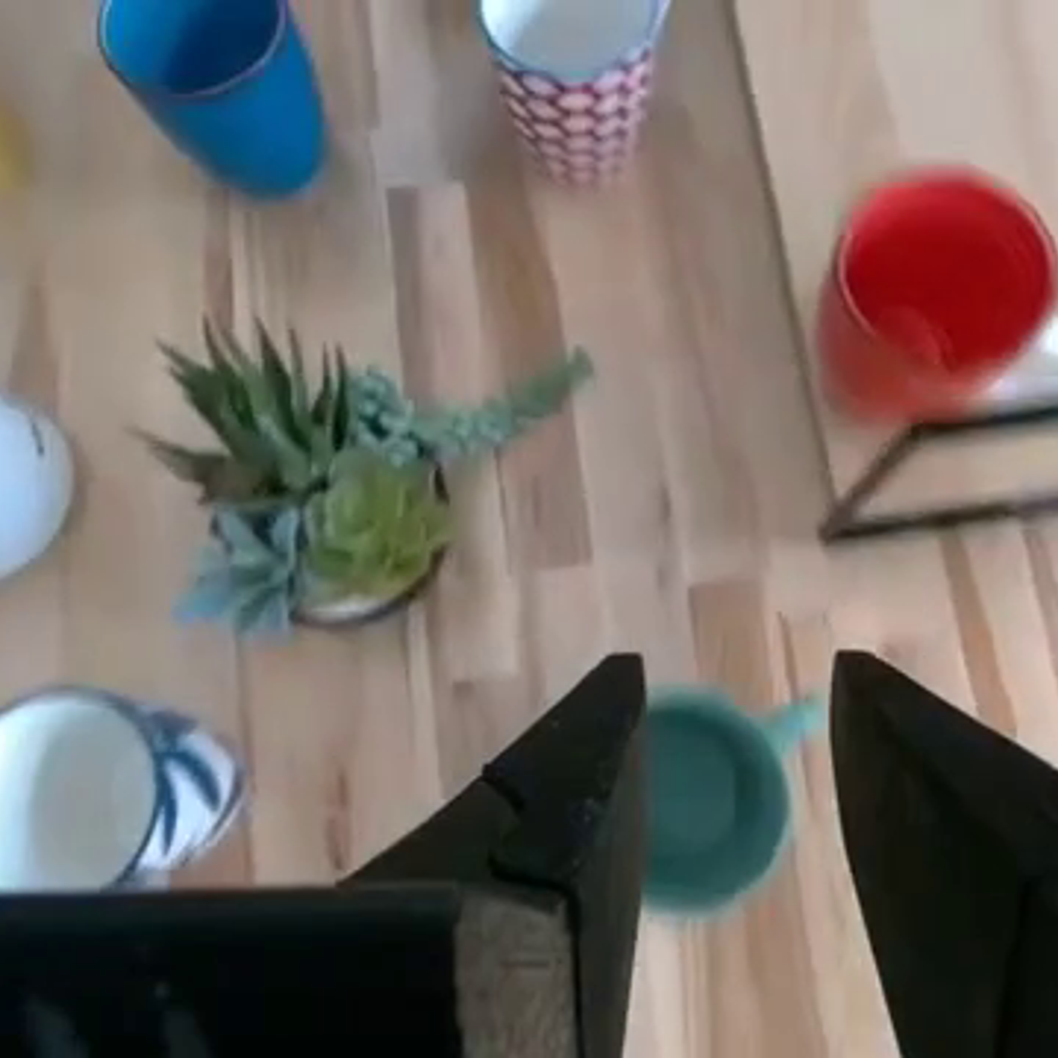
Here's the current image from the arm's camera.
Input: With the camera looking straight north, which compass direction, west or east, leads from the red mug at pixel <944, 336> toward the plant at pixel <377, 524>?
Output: west
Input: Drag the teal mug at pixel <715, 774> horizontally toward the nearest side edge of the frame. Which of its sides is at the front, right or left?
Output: right
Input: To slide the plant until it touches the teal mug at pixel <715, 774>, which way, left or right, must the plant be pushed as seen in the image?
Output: right
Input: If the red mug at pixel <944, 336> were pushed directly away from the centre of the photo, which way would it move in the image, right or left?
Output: right
